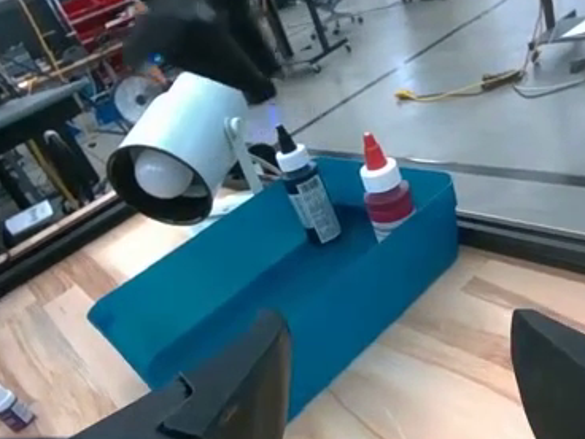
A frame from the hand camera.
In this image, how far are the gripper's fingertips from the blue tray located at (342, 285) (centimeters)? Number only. 22.0
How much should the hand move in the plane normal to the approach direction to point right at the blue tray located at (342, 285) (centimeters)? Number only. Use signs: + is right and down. (-1.8, 8.6)
